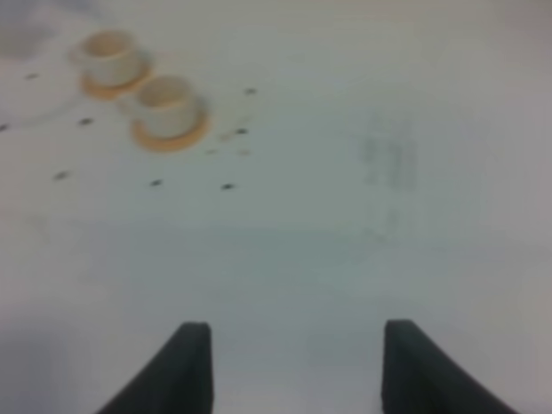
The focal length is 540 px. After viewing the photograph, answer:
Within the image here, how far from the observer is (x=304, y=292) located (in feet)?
1.36

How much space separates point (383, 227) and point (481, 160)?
124 millimetres

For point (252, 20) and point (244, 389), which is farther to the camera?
point (252, 20)

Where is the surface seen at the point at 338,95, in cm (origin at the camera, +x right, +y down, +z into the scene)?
(6.4, -11.5, 56.0)

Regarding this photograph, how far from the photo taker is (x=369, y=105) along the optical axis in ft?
1.80

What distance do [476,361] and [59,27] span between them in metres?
0.66

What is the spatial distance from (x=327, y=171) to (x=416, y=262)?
0.12m

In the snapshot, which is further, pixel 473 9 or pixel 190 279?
pixel 473 9

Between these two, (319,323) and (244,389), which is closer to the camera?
(244,389)

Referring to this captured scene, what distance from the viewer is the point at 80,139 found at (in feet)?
1.74

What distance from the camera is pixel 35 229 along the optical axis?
18.22 inches

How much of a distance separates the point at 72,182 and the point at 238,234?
0.543ft

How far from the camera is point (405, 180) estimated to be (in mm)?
484

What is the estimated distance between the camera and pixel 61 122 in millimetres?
546

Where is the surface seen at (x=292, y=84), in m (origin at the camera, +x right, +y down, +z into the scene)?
(0.017, -0.129, 0.573)

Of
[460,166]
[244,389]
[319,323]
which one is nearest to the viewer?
[244,389]

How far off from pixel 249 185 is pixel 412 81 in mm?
219

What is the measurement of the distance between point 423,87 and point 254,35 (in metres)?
0.20

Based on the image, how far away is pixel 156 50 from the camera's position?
61.8 cm

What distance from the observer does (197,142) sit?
522 mm

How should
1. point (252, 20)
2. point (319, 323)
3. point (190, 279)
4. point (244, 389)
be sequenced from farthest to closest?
point (252, 20) → point (190, 279) → point (319, 323) → point (244, 389)

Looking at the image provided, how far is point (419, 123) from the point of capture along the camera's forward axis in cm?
53.1

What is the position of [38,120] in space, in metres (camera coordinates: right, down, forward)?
(-0.238, -0.087, 0.550)
